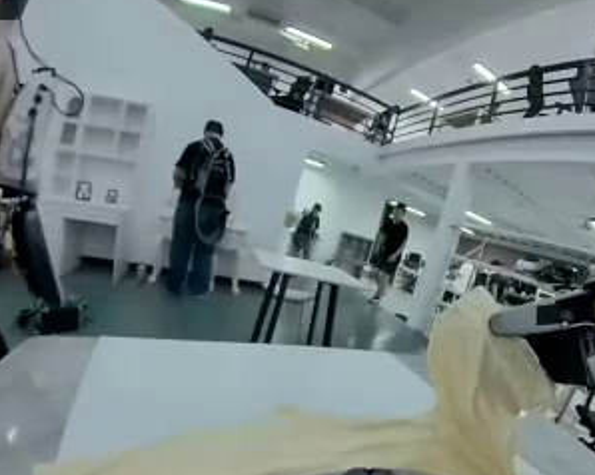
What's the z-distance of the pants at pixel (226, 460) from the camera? The range from the camera to the pants at pixel (226, 460) is 1.0 ft.
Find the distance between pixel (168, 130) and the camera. Pixel (168, 130) is at a depth of 11.8 ft.
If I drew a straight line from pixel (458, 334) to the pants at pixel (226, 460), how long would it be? The segment joining pixel (458, 334) and the pants at pixel (226, 460) has a length of 1.1 ft.
